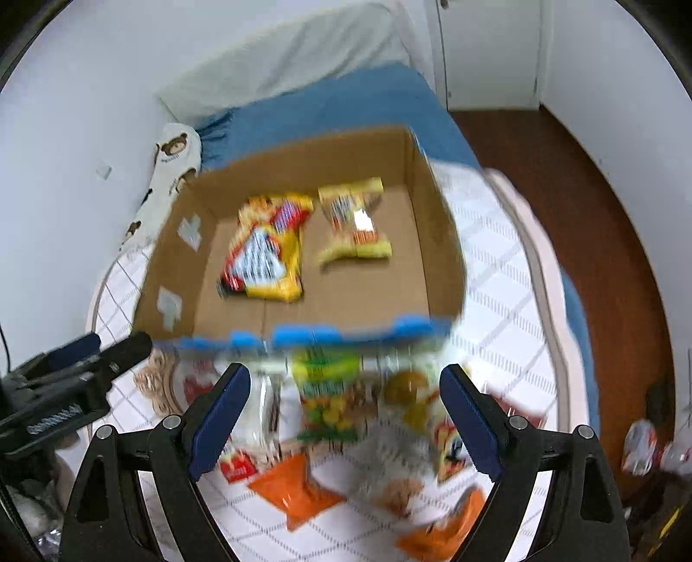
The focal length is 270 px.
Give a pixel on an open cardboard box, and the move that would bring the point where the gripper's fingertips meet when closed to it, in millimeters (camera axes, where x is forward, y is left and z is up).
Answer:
[437, 242], offset (119, -89, 84)

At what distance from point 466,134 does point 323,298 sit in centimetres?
160.2

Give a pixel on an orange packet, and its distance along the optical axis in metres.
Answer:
(294, 484), 0.220 metres

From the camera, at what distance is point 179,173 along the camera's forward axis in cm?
105.0

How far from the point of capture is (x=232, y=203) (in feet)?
1.24

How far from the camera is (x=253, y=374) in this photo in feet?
0.97

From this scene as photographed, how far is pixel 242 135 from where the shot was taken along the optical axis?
111.1 centimetres

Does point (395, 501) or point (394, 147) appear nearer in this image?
point (395, 501)

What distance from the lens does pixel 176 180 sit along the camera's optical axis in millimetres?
1038

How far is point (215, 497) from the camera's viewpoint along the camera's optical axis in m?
0.25

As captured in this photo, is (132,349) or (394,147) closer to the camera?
(132,349)

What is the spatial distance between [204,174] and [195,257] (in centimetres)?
12.4

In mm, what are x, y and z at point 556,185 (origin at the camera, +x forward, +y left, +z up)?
(1065, -1195, 595)

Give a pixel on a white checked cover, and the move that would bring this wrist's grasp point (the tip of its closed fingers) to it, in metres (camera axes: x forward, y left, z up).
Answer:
(497,311), offset (0.137, -0.171, 0.014)

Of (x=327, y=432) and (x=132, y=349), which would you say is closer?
(x=132, y=349)

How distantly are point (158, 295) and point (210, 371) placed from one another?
4.68 inches

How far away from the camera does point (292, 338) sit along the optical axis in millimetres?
195

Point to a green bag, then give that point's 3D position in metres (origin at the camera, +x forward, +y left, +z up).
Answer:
(328,389), at (0.273, 0.016, -0.105)

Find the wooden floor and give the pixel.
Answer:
(584, 194)

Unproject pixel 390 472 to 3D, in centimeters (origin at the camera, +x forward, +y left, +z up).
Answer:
(23.2, -4.9, -19.0)

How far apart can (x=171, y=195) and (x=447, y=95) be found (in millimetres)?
1779

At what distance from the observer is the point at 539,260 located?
28.0 cm
